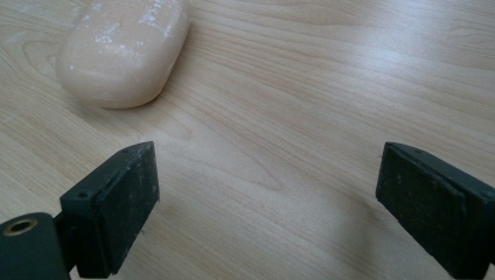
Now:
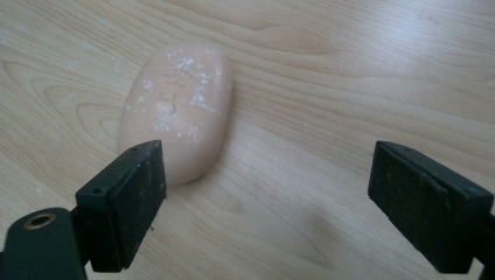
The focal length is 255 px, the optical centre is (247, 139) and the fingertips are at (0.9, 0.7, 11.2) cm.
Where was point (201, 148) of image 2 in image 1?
[146, 63]
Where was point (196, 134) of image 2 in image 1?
[141, 48]
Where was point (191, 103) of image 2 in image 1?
[139, 21]
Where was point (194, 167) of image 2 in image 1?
[136, 81]
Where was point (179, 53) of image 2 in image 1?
out of view
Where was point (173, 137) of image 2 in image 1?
[115, 48]
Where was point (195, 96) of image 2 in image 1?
[145, 16]
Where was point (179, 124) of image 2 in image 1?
[123, 37]
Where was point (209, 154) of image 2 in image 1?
[156, 72]
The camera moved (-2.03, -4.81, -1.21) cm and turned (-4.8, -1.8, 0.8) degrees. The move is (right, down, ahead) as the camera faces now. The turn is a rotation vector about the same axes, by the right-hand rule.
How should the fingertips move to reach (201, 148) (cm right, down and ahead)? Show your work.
Same point in image 1: (146, 63)
Lens distortion: small
With the camera's turn undone = (146, 63) rotated by (4.8, 1.8, -0.8) degrees = (151, 42)
Parallax in y = 42 − 148 = -106 px
Pixels from centre = 42 − 139 = -97 px
Depth = (focal length × move down − pixels from centre × move ahead) / parallax = (255 × (-4.81) − (-97) × (-1.21)) / (-106) = (-1226.55 − 117.37) / (-106) = -1343.92 / (-106) = 12.7 cm
Right of the camera = (x − centre x) × depth / focal length = (201 − 247) × 12.7 / 255 = -2.3 cm
Down from the camera = (y − centre y) × depth / focal length = (148 − 139) × 12.7 / 255 = 0.4 cm
Offset = (right, down, depth) − fingertips = (-2.3, 0.4, 12.7) − (0.9, 0.7, 11.2) = (-3.2, -0.3, 1.5) cm
Would closing now pinch that exact spot? maybe
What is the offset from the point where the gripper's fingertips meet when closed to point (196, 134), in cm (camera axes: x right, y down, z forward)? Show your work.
Same point in image 1: (141, 48)
Lens distortion: small
With the camera's turn undone = (141, 48) rotated by (4.8, 1.8, -0.8) degrees = (145, 26)
Parallax in y = 26 − 134 = -108 px
Pixels from centre = 26 − 139 = -113 px
Depth = (focal length × move down − pixels from centre × move ahead) / parallax = (255 × (-4.81) − (-113) × (-1.21)) / (-108) = (-1226.55 − 136.73) / (-108) = -1363.28 / (-108) = 12.6 cm
Right of the camera = (x − centre x) × depth / focal length = (196 − 247) × 12.6 / 255 = -2.5 cm
Down from the camera = (y − centre y) × depth / focal length = (134 − 139) × 12.6 / 255 = -0.2 cm
Offset = (right, down, depth) − fingertips = (-2.5, -0.2, 12.6) − (0.9, 0.7, 11.2) = (-3.4, -0.9, 1.4) cm
Would closing now pinch that exact spot? no
